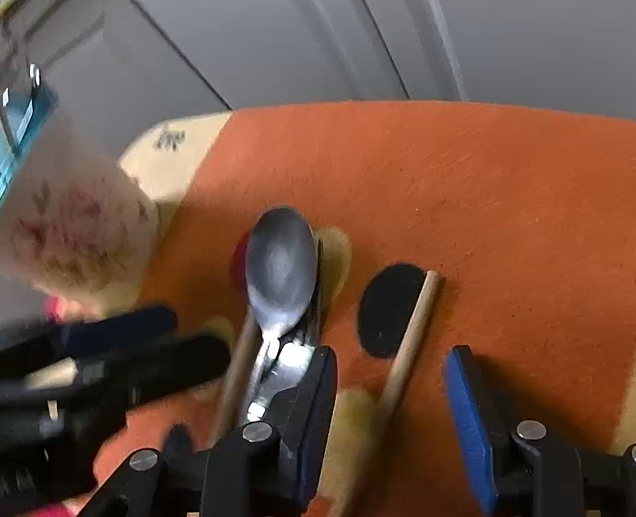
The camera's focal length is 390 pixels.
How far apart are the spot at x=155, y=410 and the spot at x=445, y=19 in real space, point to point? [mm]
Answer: approx 475mm
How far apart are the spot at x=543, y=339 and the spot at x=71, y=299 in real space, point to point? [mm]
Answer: approx 267mm
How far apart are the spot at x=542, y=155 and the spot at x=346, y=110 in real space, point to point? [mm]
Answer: approx 111mm
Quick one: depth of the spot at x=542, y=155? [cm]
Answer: Around 13cm.
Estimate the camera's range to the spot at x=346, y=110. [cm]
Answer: Close to 20cm.
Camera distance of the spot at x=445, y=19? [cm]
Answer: It's about 38cm away.
